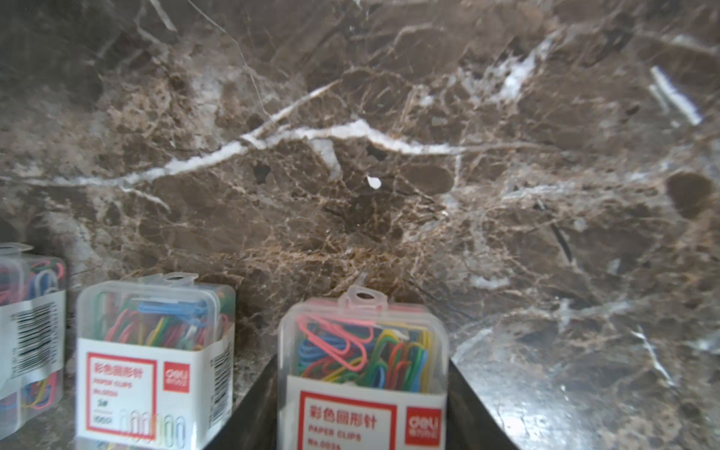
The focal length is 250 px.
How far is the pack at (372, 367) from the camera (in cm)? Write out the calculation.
Physical span ~ 5.2 cm
Edges: (278, 367), (447, 368)
Span in the image = sqrt((447 - 278)**2 + (368 - 367)**2) = 169 px
Distance from the camera = focal length * physical span / span in the image = 250 * 5.2 / 169 = 7.7 cm
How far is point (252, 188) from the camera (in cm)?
11.1
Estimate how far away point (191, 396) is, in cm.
9.0
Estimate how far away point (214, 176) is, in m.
0.112
